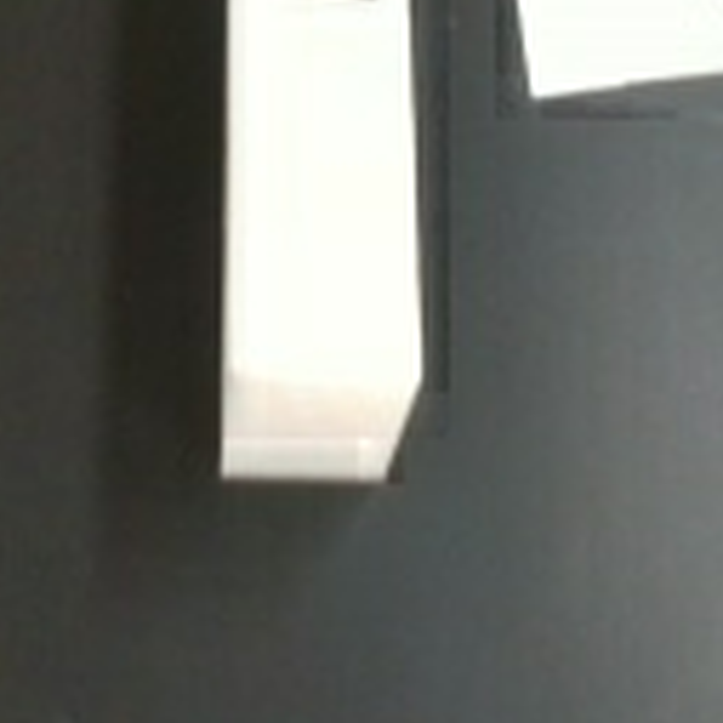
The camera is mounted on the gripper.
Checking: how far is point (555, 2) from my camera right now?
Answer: 20 centimeters.
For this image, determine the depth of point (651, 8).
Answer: 20 centimeters.
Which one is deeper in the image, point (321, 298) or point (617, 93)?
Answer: Point (617, 93).
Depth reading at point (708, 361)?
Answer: 19 centimeters.
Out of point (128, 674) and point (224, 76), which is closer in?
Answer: Point (128, 674).
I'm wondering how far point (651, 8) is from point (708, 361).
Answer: 5 centimeters.
